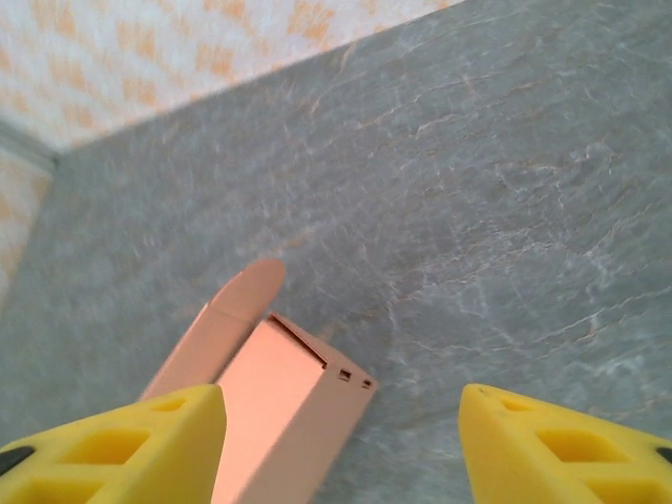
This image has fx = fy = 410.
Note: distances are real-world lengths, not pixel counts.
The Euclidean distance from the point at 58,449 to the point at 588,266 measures 30.0 cm.
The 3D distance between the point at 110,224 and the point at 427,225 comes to 43.8 cm.
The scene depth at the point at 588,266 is 27.5 cm.
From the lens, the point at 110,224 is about 55.2 cm away.
